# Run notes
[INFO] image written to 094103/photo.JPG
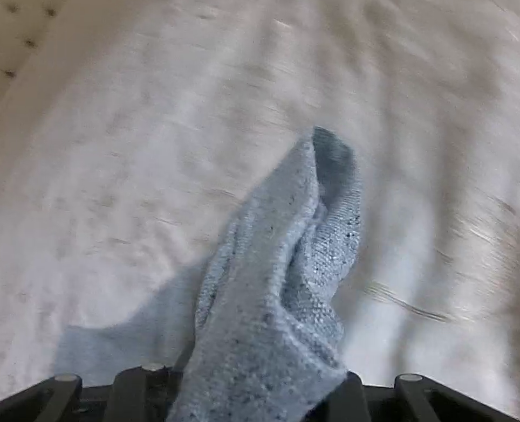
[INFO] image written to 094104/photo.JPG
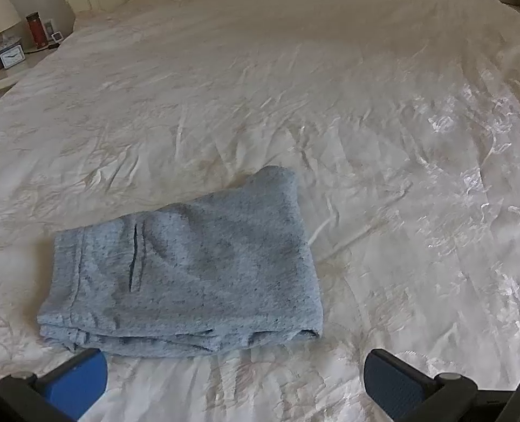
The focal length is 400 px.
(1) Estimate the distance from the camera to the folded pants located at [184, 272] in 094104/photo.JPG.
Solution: 44 centimetres
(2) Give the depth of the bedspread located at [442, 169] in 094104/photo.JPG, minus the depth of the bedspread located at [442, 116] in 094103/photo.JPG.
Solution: 39 centimetres
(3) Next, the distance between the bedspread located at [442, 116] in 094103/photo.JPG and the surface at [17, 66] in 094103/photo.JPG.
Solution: 176 centimetres
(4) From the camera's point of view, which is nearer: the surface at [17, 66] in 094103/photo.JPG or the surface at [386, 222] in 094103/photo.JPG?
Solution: the surface at [386, 222] in 094103/photo.JPG
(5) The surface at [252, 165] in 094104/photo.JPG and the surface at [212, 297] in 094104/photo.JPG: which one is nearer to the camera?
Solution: the surface at [212, 297] in 094104/photo.JPG
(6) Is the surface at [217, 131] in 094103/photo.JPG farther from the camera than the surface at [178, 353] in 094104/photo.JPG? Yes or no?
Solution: no
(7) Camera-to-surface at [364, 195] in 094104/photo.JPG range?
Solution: 53 centimetres
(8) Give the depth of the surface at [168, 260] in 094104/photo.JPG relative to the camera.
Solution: 46 centimetres
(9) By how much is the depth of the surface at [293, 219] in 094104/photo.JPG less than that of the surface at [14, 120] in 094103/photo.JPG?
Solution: 54 centimetres
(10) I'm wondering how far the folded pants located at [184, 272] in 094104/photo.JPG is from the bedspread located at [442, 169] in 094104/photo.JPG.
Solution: 40 centimetres
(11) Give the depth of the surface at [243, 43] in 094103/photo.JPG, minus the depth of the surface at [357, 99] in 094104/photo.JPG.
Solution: -42 centimetres
